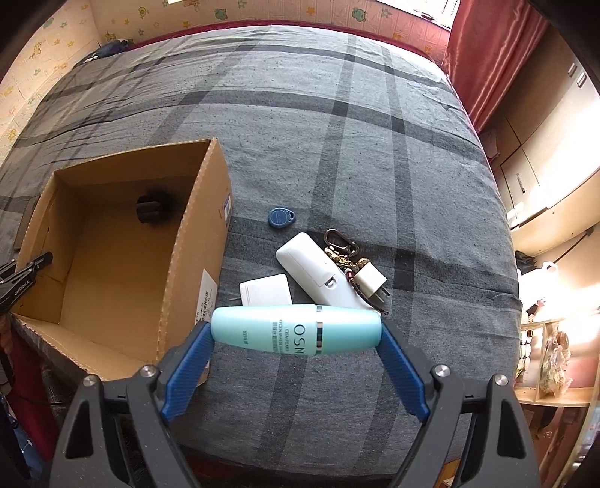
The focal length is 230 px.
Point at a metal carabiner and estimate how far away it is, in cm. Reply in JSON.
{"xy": [351, 249], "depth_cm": 27.7}
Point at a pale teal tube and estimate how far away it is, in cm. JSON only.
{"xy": [284, 329], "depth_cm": 10.5}
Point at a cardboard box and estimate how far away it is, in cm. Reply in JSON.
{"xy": [123, 290], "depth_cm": 24.1}
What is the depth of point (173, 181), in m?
0.227
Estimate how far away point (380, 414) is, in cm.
20.8
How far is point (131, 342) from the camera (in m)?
0.222
